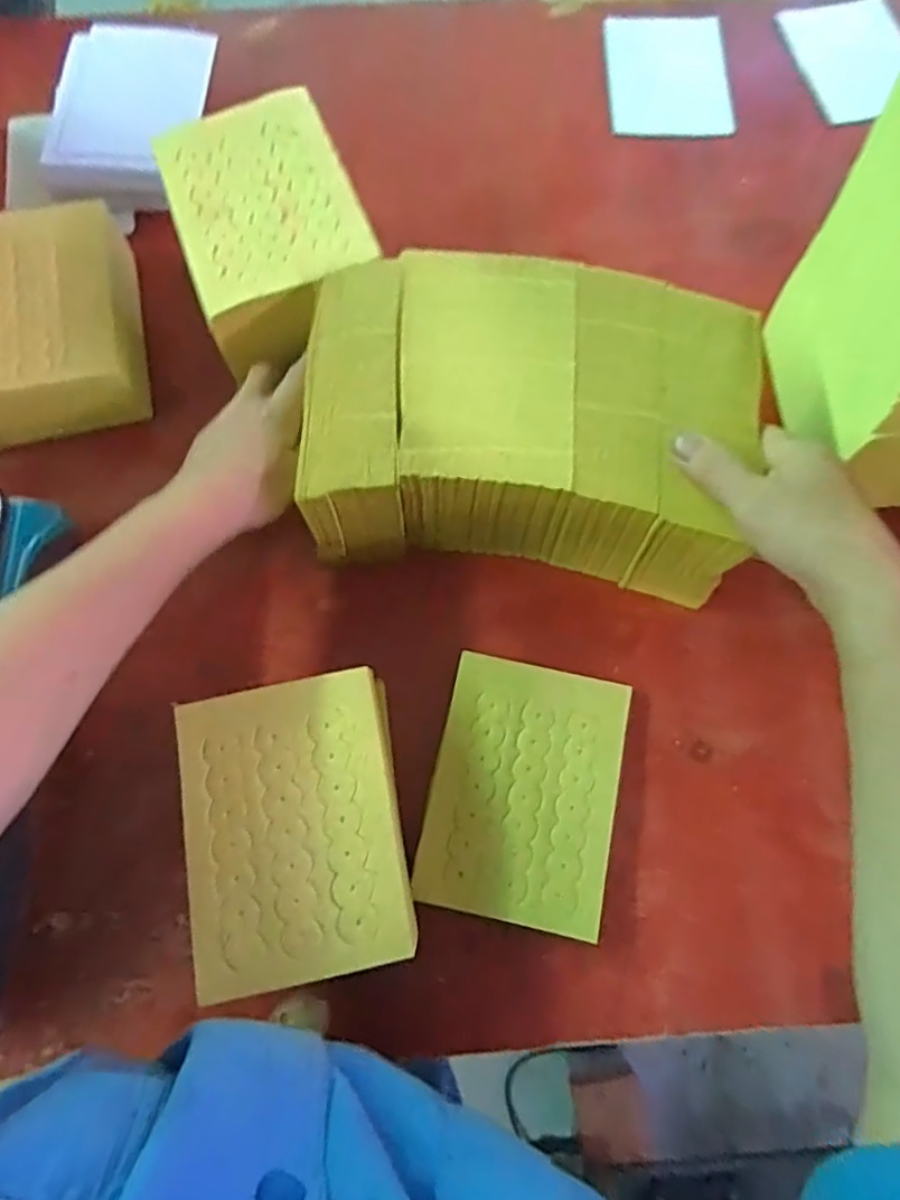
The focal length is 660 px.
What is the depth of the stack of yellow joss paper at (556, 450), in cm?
44.1
